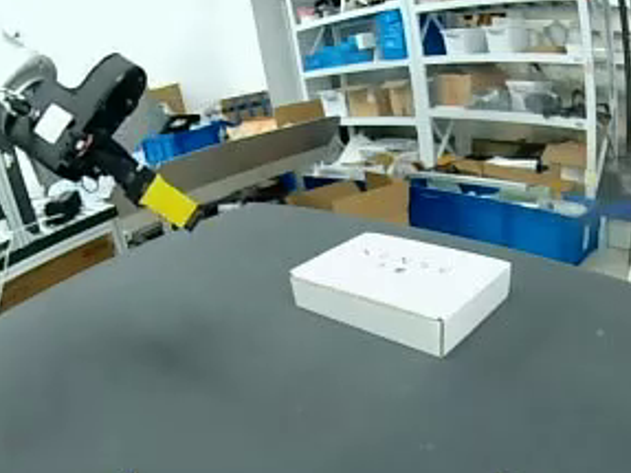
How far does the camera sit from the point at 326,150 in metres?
2.742

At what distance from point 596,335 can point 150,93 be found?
11.078ft

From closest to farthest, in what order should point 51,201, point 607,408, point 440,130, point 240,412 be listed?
point 607,408 → point 240,412 → point 51,201 → point 440,130

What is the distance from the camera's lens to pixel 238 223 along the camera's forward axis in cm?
88.6

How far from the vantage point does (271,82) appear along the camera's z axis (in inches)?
147.26

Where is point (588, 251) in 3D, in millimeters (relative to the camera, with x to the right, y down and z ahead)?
(1420, 21, 2138)

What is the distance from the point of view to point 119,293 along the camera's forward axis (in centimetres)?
65.3

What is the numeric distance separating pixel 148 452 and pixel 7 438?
180 millimetres

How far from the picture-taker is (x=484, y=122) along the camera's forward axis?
3.064 m

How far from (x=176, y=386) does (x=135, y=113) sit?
305.3cm

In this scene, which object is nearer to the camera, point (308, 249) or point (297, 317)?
point (297, 317)

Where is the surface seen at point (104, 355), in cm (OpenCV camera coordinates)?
(-24.6, 12.9, 48.6)

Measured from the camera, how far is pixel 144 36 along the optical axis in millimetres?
3259

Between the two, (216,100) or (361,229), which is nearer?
(361,229)

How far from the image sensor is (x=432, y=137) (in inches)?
119.57

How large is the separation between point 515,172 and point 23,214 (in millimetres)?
2519

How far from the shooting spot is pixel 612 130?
216.5 cm

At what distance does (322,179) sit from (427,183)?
2.508 feet

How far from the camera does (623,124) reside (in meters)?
2.181

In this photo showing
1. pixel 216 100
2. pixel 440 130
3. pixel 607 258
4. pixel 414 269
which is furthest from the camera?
pixel 216 100

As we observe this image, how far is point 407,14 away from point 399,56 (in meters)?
0.335

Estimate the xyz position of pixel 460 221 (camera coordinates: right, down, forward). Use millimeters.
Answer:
(817, -106, 2552)
